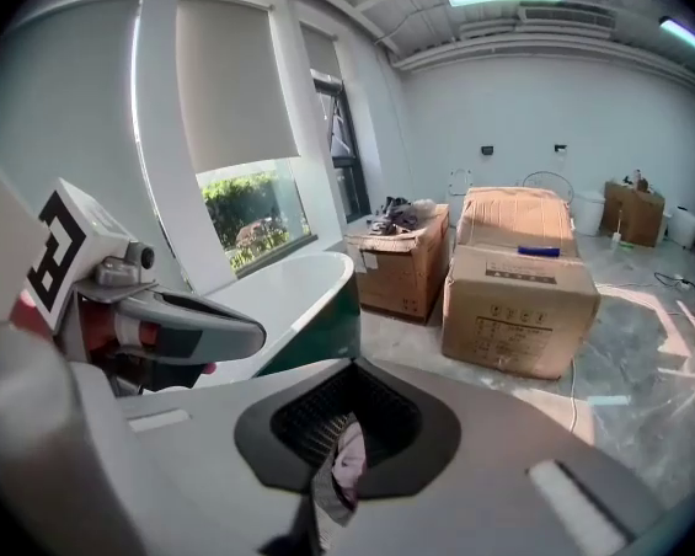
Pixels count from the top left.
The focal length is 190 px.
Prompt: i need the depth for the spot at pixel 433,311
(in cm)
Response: 111.8 cm

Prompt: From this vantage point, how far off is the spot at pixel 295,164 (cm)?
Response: 134.0 cm

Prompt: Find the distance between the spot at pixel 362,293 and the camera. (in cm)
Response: 120.4 cm

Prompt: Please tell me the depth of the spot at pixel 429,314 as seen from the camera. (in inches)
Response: 42.4 in

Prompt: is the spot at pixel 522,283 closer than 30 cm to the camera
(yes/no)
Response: no

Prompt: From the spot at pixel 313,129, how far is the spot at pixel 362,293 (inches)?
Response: 47.5 in

